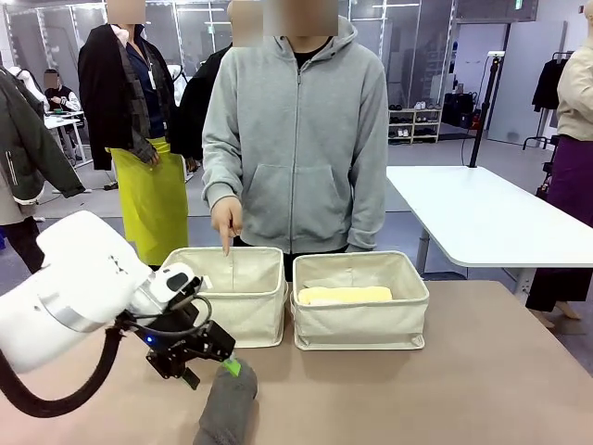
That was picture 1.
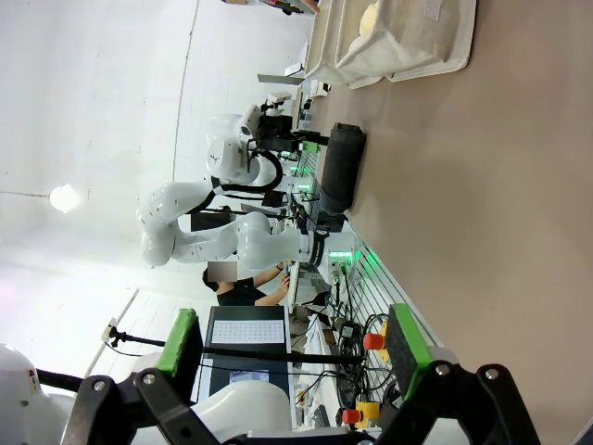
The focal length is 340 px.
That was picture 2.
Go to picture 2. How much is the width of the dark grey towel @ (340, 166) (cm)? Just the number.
8.0
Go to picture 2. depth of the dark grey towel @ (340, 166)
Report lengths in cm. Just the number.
73.2
